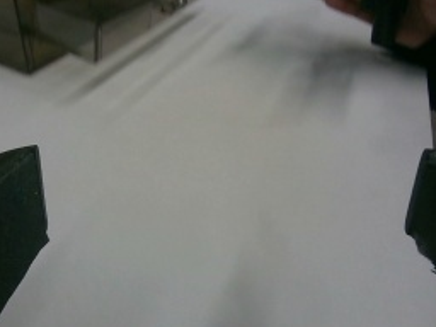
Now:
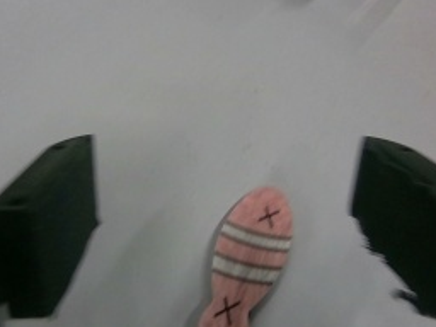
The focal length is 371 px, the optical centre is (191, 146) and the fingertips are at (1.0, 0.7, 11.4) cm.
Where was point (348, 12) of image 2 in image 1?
[108, 101]
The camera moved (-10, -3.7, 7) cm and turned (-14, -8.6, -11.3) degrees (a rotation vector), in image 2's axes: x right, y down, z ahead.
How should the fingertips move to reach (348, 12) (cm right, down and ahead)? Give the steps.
Match in image 1: (108, 101)
Lens distortion: small
With the camera's turn undone = (108, 101) rotated by (14, 8.6, 11.3) degrees = (181, -4)
Parallax in x = 181 - 348 = -167 px
Pixels from centre = 181 - 191 = -10 px
Depth = (focal length × move right - pixels from centre × move ahead) / parallax = (371 × (-10) - (-10) × 7) / (-167) = (-3710 - (-70)) / (-167) = -3640 / (-167) = 21.8 cm
Right of the camera = (x - centre x) × depth / focal length = (348 - 191) × 21.8 / 371 = 9.2 cm
Down from the camera = (y - centre y) × depth / focal length = (12 - 146) × 21.8 / 371 = -7.9 cm
From the fingertips = (right, down, depth) - fingertips = (9.2, -7.9, 21.8) - (1.0, 0.7, 11.4) = (8.2, -8.6, 10.4) cm
Between the fingers? no
